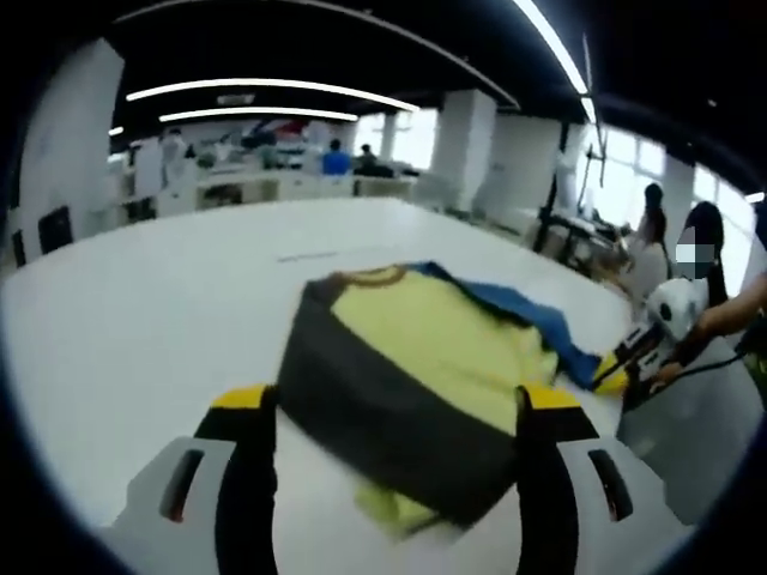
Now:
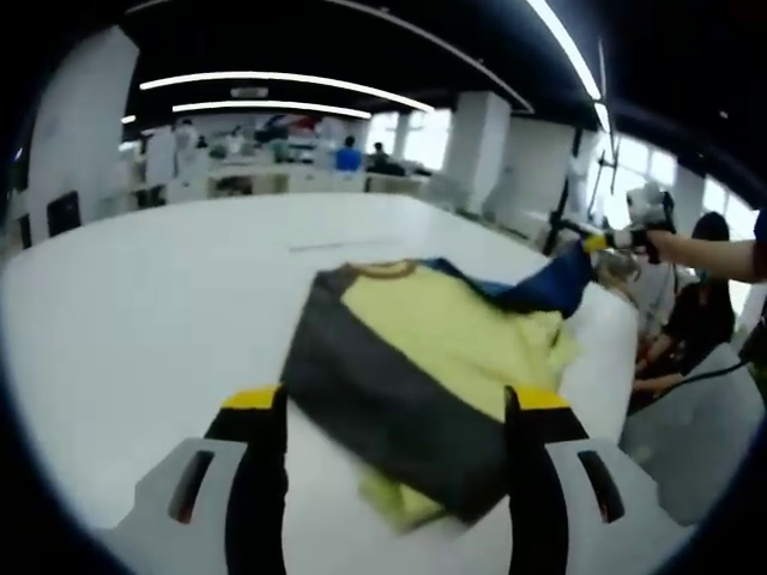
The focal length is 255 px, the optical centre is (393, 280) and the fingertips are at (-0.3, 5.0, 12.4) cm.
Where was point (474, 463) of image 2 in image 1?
[469, 469]
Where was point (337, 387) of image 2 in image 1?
[330, 400]
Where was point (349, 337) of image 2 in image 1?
[340, 348]
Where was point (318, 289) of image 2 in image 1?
[308, 300]
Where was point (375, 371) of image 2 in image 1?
[367, 382]
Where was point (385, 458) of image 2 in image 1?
[378, 466]
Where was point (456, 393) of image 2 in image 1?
[448, 400]
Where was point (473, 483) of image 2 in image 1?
[468, 489]
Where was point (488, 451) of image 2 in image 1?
[482, 456]
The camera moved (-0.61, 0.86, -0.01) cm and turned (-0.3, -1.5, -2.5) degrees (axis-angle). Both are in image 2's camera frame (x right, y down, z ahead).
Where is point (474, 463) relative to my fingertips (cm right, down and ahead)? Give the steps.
Same point in image 1: (469, 469)
Lens distortion: too large to triangulate
Depth by eye ≈ 14.6 cm
Right of the camera ≈ 6.0 cm
Down from the camera ≈ 13.5 cm
From the fingertips = (right, down, depth) − fingertips = (6.0, 13.5, 14.6) − (-0.3, 5.0, 12.4) = (6.3, 8.5, 2.2) cm
If I closed now, would that point be between the fingertips? no
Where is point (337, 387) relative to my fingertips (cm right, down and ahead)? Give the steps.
Same point in image 1: (330, 400)
Lens distortion: small
Without the rotation = (330, 400) rotated by (0.3, 1.5, 2.5) degrees = (332, 395)
Parallax in y = 395 − 387 = 8 px, too small to triangulate
Depth by eye ≈ 20.1 cm
Right of the camera ≈ -4.8 cm
Down from the camera ≈ 9.1 cm
From the fingertips = (right, down, depth) − fingertips = (-4.8, 9.1, 20.1) − (-0.3, 5.0, 12.4) = (-4.5, 4.1, 7.7) cm
If I closed now, would that point be between the fingertips? no
